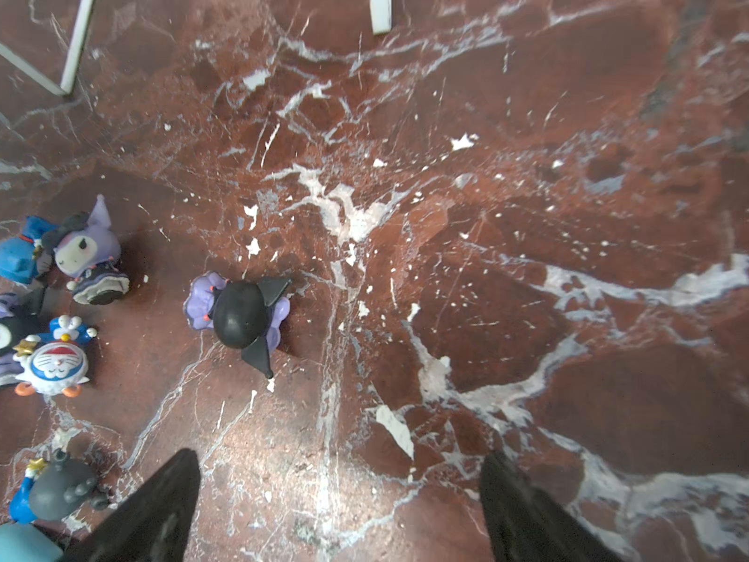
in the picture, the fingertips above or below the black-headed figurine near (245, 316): below
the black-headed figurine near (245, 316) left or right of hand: left
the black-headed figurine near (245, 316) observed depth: 166 mm
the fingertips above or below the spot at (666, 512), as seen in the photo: above
